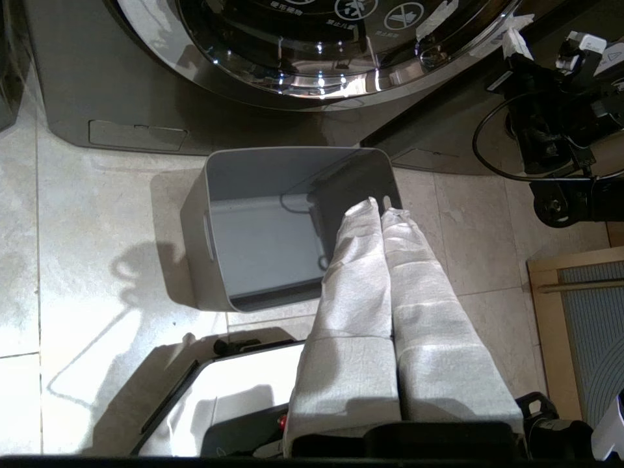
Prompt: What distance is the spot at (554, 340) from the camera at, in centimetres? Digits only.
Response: 134.0

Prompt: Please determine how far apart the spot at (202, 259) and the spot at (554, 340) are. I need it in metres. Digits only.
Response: 1.191

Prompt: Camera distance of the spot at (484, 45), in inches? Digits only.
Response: 25.7

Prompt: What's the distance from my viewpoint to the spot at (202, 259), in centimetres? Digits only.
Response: 77.5

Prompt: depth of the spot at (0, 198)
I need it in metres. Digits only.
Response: 0.808

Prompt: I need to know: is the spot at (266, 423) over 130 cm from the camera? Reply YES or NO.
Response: NO

